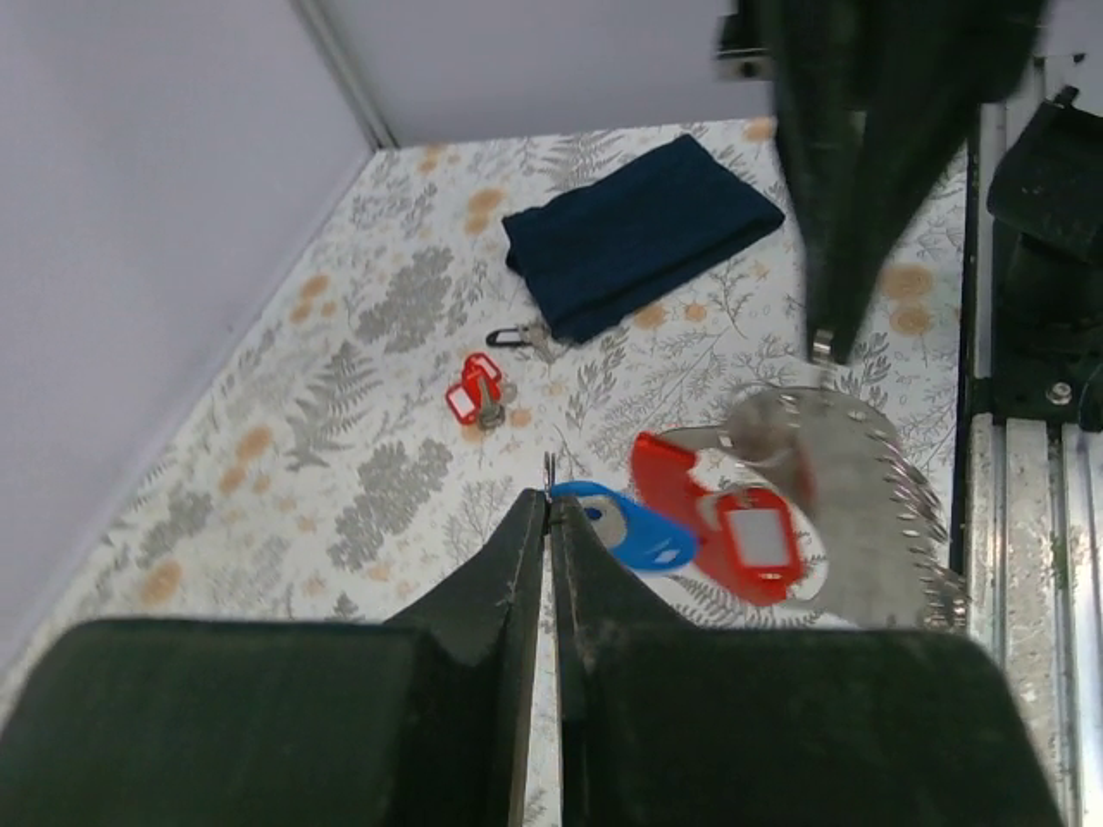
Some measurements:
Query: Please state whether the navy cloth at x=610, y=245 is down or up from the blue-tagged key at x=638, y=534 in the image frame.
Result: Up.
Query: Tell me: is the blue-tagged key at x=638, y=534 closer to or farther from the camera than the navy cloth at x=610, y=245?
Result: Closer.
